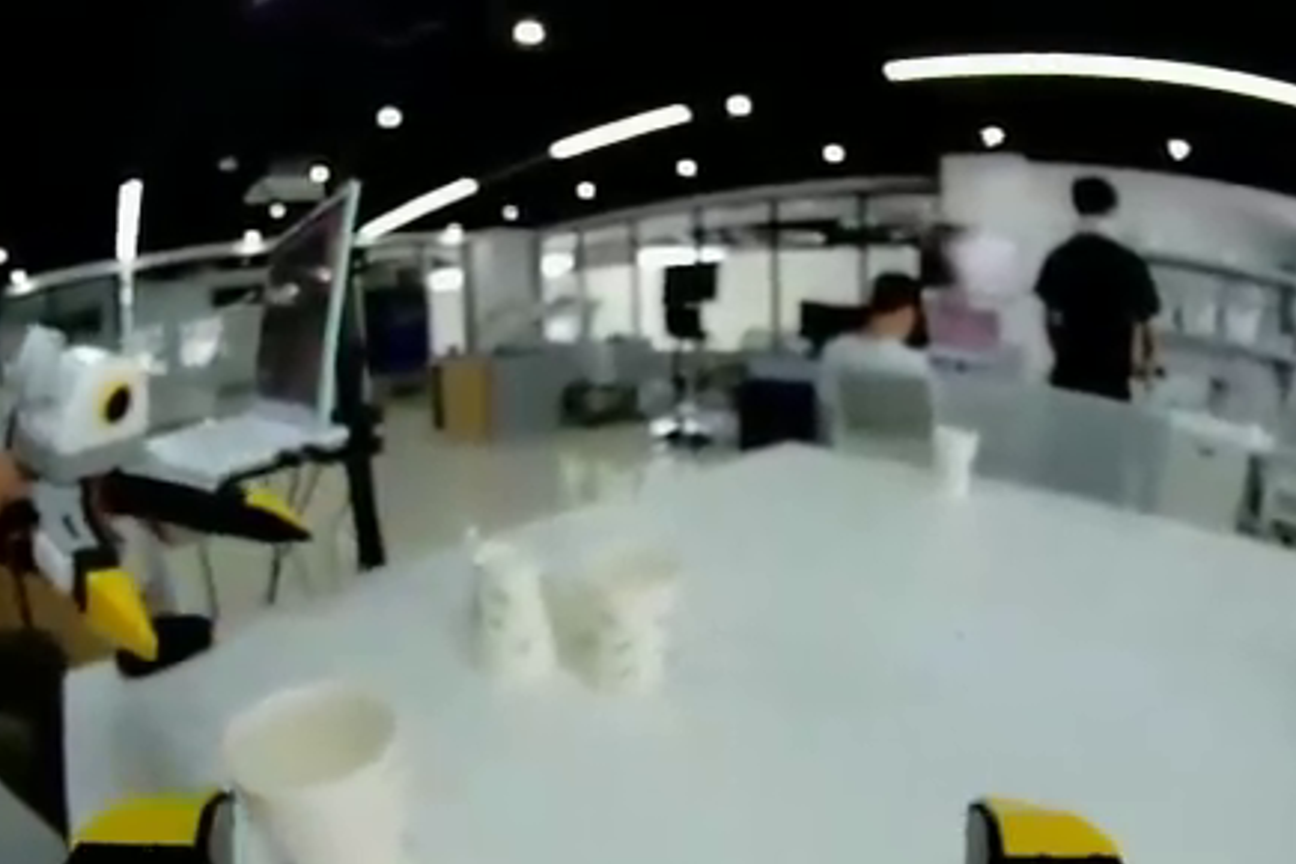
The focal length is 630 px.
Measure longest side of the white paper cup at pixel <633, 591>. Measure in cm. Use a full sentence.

Along its longest axis, the white paper cup at pixel <633, 591> measures 9.6 centimetres.

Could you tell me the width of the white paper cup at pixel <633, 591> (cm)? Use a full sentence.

The width of the white paper cup at pixel <633, 591> is 5.3 centimetres.

